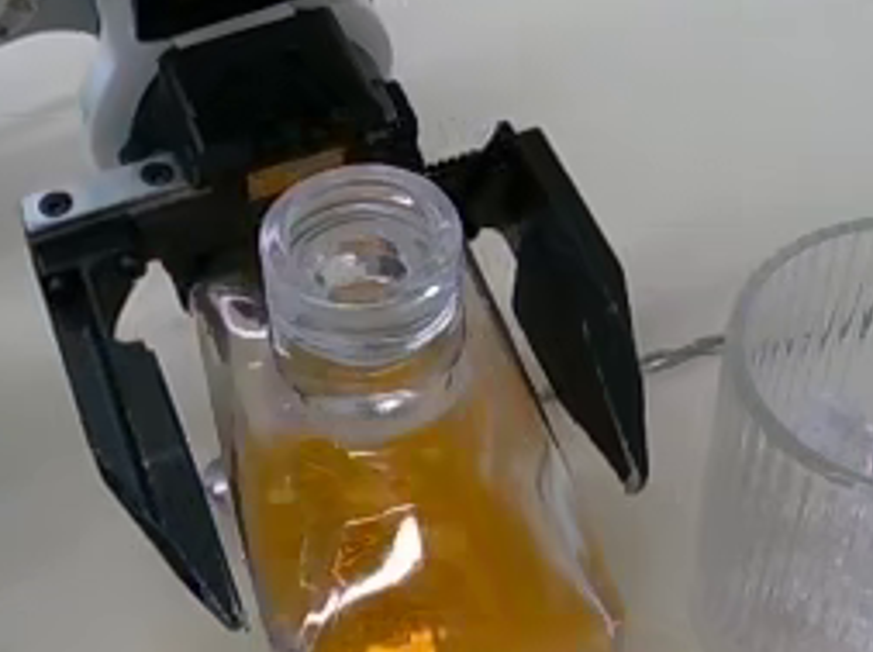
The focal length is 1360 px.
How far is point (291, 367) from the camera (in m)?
0.198
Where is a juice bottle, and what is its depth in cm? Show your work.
Location: (433, 598)
Edge pixels: (255, 586), (570, 496)
Apparent size = sqrt((570 - 255)^2 + (586 - 496)^2) = 328 px
True size ≈ 5.1 cm
Depth = focal length * true size / apparent size = 1360 * 5.1 / 328 = 21.1 cm
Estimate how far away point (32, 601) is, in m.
0.335
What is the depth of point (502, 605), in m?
0.202
